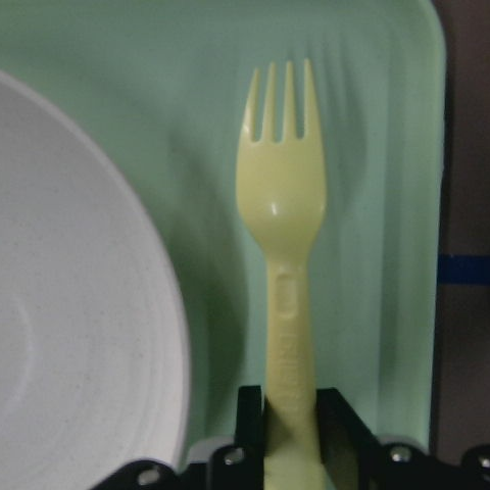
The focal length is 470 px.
(1) Compute the x-y correction (end-effector frame, no approach) needed to point the gripper at the fork located at 281,174. Use millimetres.
Solution: 4 millimetres to the left, 82 millimetres up
(2) What is the depth value of the plate located at 58,356 in millimetres?
Solution: 167 millimetres
(3) Check the wrist cam and decide if the hand goes up or down to aim at the plate located at 58,356.
Solution: up
(4) How far apart sideways are the gripper tips and the plate located at 58,356, and in what direction in millimetres?
Solution: 82 millimetres to the left
